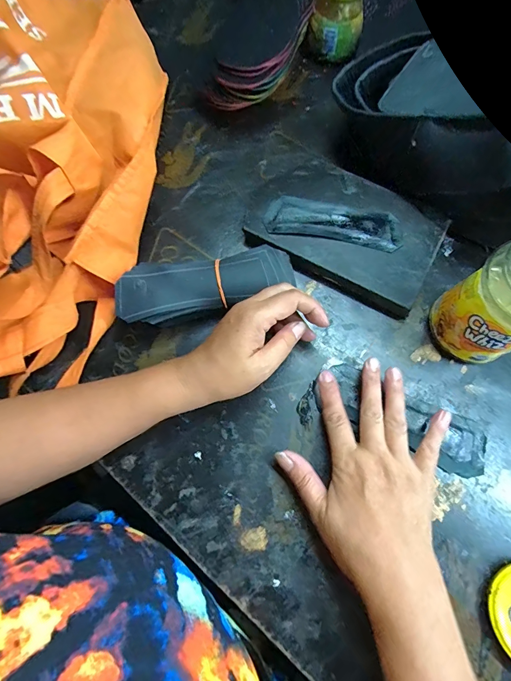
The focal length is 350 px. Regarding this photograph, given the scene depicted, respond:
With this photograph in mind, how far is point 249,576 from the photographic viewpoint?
29.8cm

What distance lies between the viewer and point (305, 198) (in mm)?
382

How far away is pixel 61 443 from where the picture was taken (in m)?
0.28

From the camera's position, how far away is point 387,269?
0.35 m

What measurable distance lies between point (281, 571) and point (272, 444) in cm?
9.7

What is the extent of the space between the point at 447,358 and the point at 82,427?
340 millimetres

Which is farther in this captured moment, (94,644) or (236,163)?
(236,163)

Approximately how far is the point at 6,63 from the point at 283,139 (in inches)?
11.57

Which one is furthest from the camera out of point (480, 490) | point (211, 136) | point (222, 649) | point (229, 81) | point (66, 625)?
point (211, 136)

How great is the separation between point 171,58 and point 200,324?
0.42 metres

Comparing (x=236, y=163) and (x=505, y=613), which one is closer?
(x=505, y=613)

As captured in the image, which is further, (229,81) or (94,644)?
(229,81)

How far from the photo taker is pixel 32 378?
343 millimetres

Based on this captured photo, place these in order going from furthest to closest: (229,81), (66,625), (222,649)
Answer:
1. (229,81)
2. (222,649)
3. (66,625)

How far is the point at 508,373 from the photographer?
34.0 cm

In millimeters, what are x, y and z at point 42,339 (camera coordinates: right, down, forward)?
(-193, -3, 327)

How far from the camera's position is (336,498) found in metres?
0.28

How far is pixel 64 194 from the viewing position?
286mm

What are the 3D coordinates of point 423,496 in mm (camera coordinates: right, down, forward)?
(134, 122, 278)

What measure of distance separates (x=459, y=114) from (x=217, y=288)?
27.3 cm

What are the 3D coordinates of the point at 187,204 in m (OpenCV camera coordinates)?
(-0.080, -0.164, 0.409)

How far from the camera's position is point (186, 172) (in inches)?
16.66

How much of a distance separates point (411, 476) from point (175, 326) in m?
0.25
